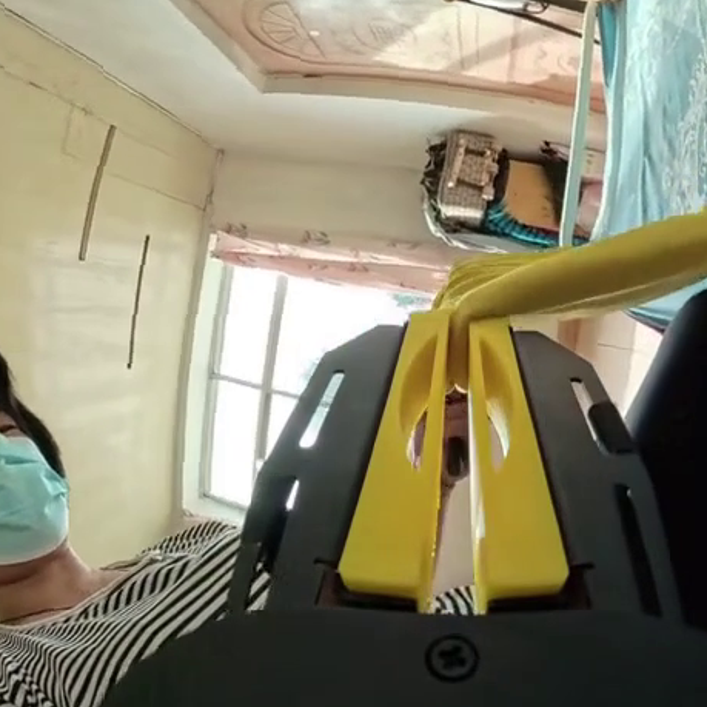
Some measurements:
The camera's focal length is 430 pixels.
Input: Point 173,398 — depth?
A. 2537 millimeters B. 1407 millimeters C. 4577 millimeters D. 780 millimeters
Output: C. 4577 millimeters
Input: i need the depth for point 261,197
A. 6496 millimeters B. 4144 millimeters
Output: B. 4144 millimeters
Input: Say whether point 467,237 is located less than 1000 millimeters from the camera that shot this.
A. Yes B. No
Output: B. No
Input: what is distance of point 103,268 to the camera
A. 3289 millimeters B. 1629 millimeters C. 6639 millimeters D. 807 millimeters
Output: A. 3289 millimeters
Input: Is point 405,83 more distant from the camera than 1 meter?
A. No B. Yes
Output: B. Yes
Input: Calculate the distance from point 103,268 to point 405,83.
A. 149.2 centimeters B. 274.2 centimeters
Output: B. 274.2 centimeters
